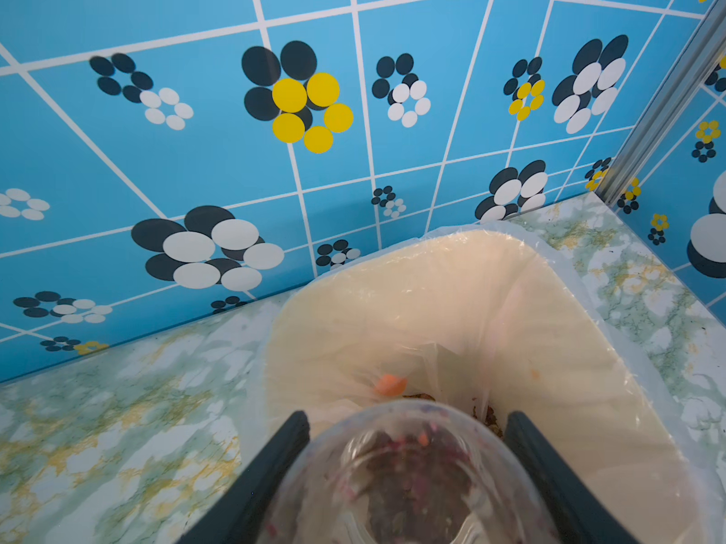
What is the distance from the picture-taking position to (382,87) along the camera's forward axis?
1.084 ft

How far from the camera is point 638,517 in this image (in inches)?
5.75

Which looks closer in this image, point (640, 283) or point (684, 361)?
point (684, 361)

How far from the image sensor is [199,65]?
0.916 ft

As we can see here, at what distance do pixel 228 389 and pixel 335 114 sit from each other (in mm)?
370

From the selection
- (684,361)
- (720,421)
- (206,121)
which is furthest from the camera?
(684,361)

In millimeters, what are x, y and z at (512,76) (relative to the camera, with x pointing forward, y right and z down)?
(355, 190, -233)

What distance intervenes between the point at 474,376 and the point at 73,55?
0.452 meters

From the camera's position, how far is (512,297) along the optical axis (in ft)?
0.812

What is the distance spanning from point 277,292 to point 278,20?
390 mm

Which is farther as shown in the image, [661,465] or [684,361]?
[684,361]

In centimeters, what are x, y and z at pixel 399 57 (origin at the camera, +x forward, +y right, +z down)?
(31.0, 4.0, -21.3)

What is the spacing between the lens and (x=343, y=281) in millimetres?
220

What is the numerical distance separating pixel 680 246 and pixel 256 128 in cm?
73.0

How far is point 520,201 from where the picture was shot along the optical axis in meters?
0.564

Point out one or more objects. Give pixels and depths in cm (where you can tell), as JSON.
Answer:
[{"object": "beige plastic-lined bin", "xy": [424, 292], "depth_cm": 24.9}, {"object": "clear jar", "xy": [404, 475]}]

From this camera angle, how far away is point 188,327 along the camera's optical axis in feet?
1.687

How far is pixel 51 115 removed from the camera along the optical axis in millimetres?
285
